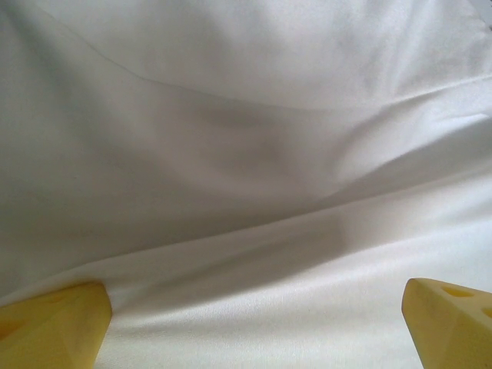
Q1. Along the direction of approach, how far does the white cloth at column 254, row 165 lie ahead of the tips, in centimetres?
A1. 3.1 cm

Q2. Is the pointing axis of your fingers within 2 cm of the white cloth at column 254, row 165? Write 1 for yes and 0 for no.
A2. 0

